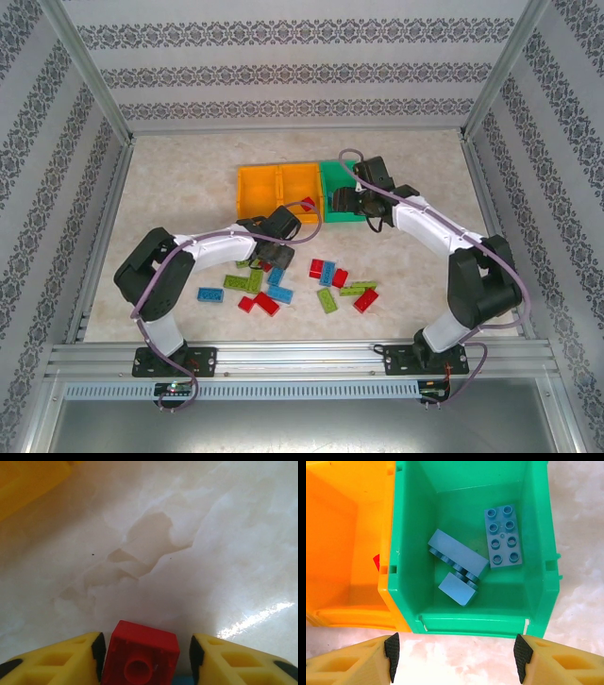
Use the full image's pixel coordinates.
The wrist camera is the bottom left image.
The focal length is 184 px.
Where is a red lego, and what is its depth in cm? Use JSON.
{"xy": [142, 650], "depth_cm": 8.4}
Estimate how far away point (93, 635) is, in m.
0.085
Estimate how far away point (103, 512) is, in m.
0.101
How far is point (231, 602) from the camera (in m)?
0.101
